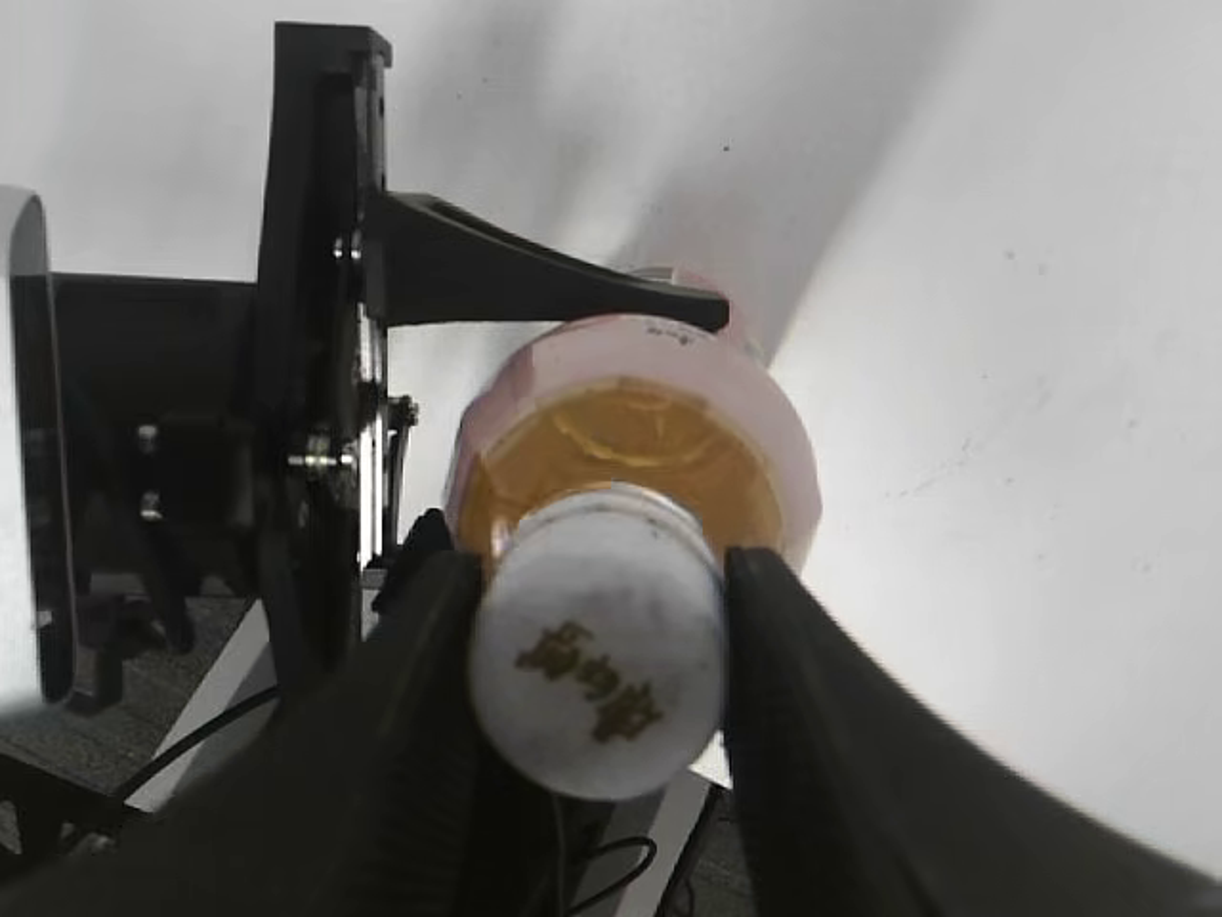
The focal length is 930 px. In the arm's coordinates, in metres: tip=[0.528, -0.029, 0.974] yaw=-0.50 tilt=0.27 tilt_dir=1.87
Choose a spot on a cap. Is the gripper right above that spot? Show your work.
Cap: at (596, 665)
Where the gripper would land: (606, 620)
Error right in the image ≈ 0.003 m
Error up in the image ≈ 0.004 m
Image right, in the arm's axes = (cos(yaw), sin(yaw)) = (cos(-0.50), sin(-0.50)) = (0.878, -0.479)
Image up, in the arm's axes = (-sin(yaw), cos(yaw)) = (0.479, 0.878)
Move = error right * image right + error up * image up = 0.003 * (0.878, -0.479) + 0.004 * (0.479, 0.878) = (0.005, 0.002) m
Target = tip + move = (0.528, -0.029) + (0.005, 0.002) = (0.533, -0.027) m
Distance to move = sqrt(0.005^2 + 0.002^2) = 0.005 m
Lined up (within 0.02 m)? 0.005 < 0.02, so yes
